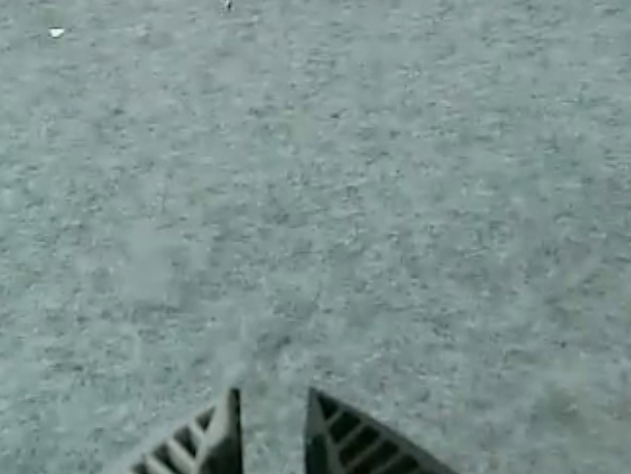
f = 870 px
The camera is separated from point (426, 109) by 31 cm.
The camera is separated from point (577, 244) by 25 cm.
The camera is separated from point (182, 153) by 32 cm.
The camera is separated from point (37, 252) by 30 cm.
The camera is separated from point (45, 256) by 30 cm.
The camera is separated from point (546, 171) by 27 cm.
